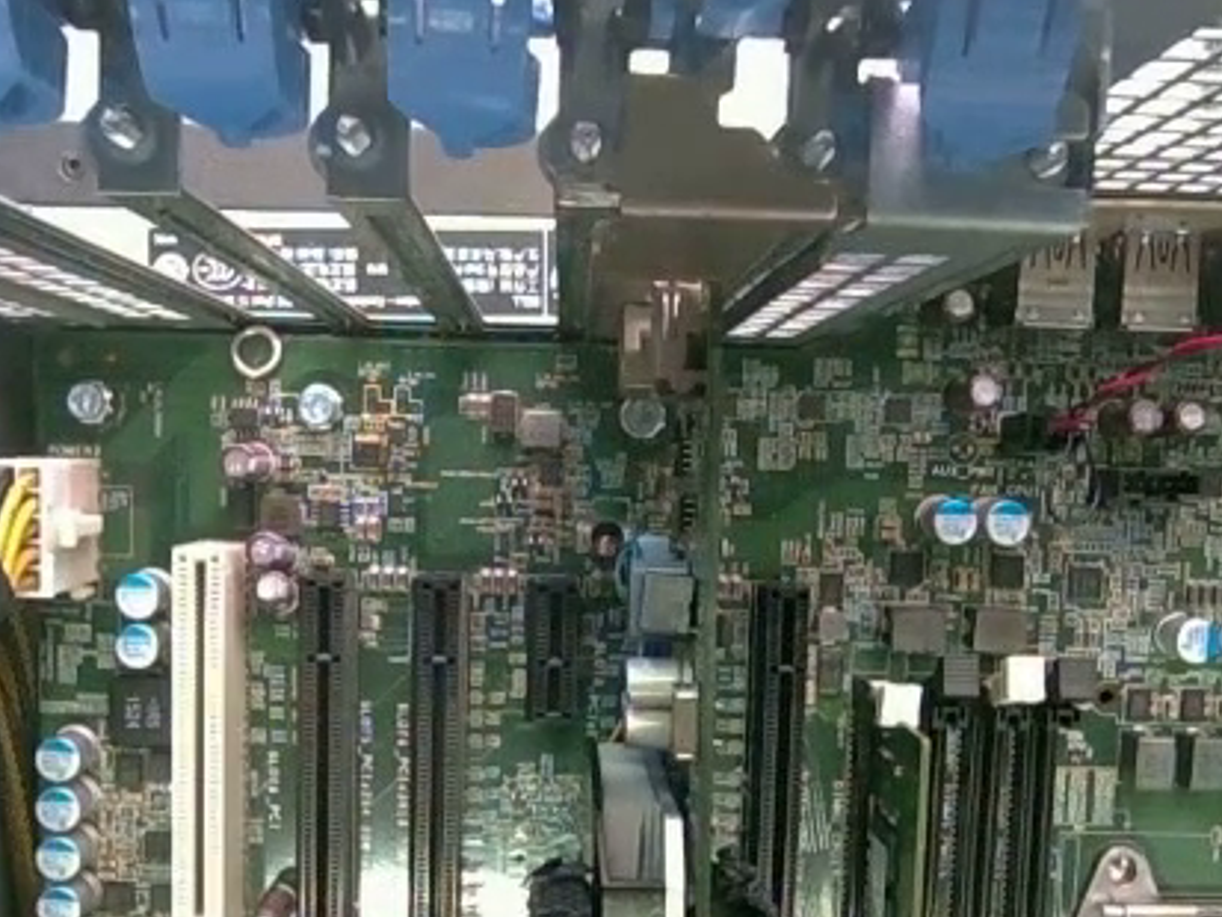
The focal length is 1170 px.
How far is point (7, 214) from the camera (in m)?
0.116
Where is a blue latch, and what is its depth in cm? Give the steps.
Position in the image: (223, 36)
Edges: (140, 54), (295, 30)
Span in pixels = sqrt((295 - 140)**2 + (54 - 30)**2) = 157 px
True span ~ 1.2 cm
Distance from the camera = focal length * true span / span in pixels = 1170 * 1.2 / 157 = 8.9 cm
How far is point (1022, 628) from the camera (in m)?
0.211
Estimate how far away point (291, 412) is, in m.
0.211
